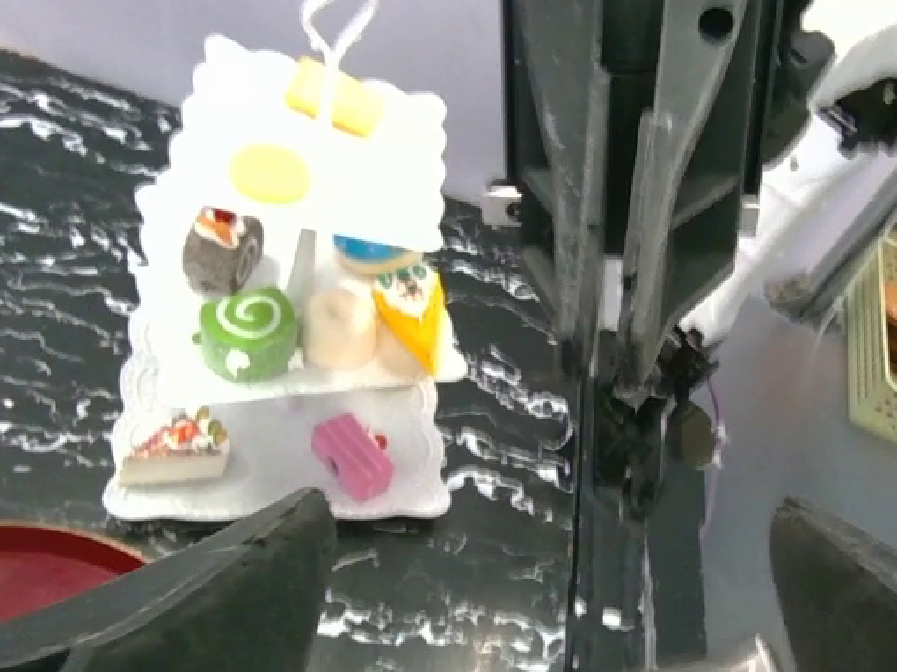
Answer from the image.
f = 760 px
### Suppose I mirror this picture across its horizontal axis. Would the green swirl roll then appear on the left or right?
left

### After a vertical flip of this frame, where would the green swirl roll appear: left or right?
left

